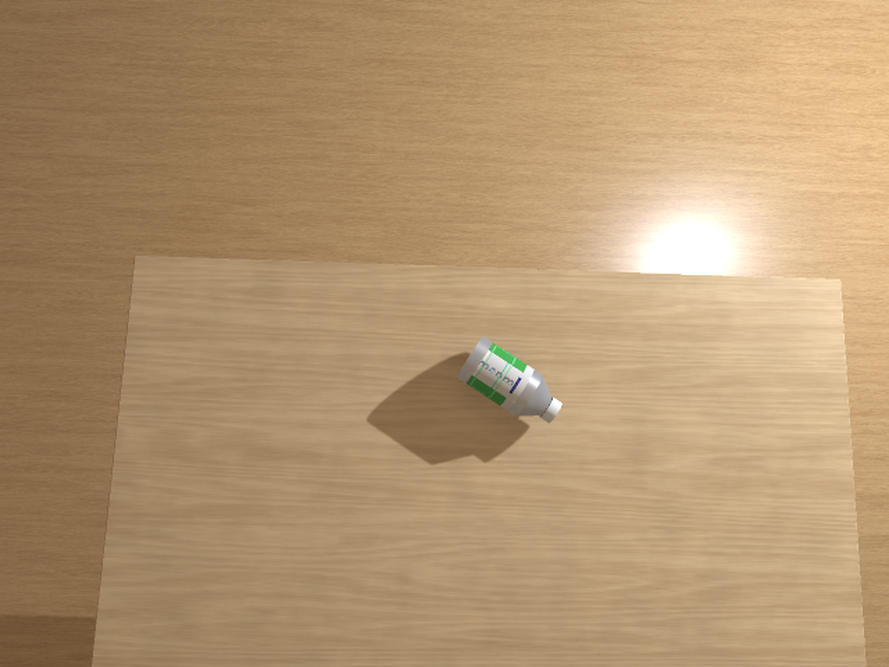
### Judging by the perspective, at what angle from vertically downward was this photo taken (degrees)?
Approx. 8°.

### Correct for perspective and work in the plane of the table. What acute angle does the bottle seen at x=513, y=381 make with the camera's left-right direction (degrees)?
Approx. 34°.

